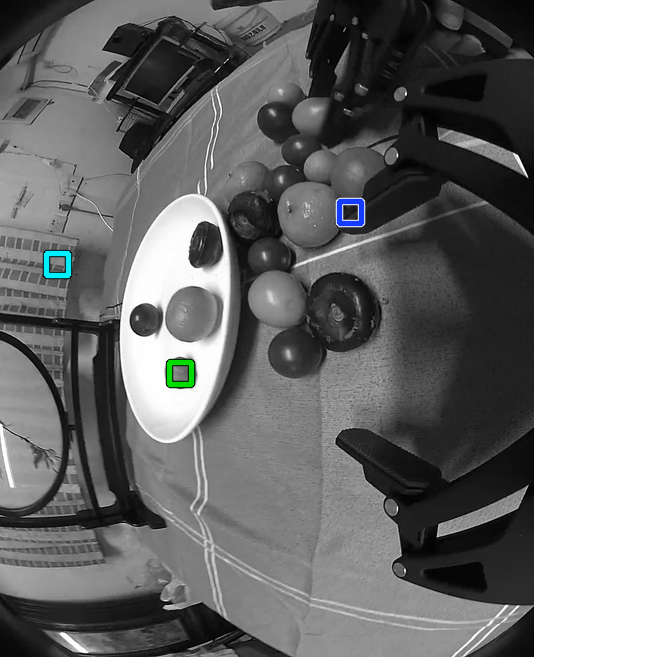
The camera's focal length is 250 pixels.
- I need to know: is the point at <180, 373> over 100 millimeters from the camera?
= yes
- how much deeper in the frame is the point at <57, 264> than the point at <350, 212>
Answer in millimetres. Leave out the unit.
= 606
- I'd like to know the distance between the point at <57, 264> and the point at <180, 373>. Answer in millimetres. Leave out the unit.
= 941
